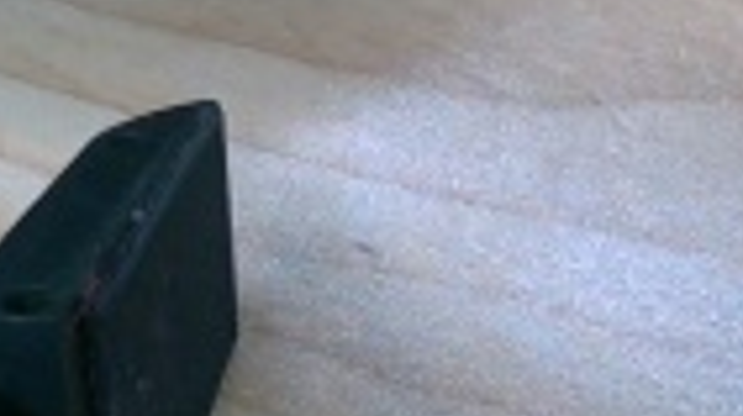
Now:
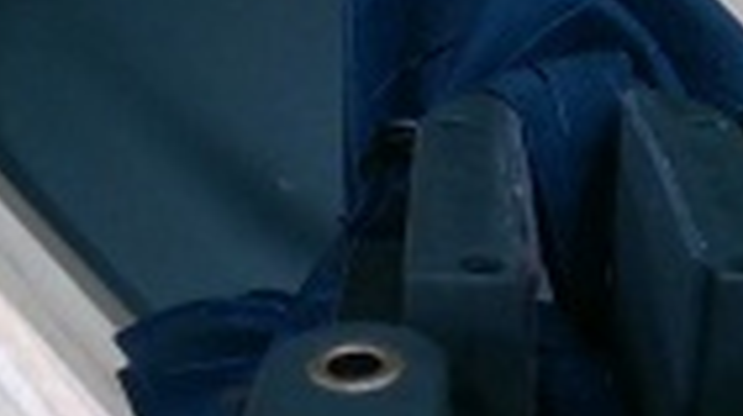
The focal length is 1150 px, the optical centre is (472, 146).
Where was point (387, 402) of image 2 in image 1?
on the gripper
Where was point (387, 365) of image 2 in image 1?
on the gripper
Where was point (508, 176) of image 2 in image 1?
on the gripper
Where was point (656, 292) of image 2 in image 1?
on the gripper
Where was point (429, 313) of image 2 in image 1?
on the gripper
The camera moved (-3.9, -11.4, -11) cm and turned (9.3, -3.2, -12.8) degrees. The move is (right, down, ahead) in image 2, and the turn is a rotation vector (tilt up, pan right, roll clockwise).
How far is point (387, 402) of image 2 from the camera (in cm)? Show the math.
Same point in image 1: it moves with the camera, so can't triangulate
Estimated depth ≈ 6.9 cm
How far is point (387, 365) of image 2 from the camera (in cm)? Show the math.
Same point in image 1: it moves with the camera, so can't triangulate
Estimated depth ≈ 7.3 cm
